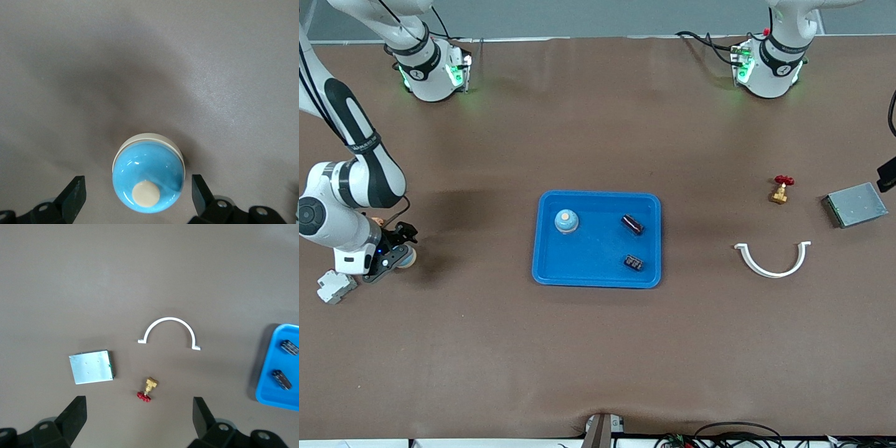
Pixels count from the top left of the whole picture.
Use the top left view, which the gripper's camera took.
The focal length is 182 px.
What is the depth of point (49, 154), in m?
0.17
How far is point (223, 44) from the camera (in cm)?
14.1
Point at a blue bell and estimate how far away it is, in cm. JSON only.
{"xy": [148, 181], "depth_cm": 12.6}
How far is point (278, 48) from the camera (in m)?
0.14
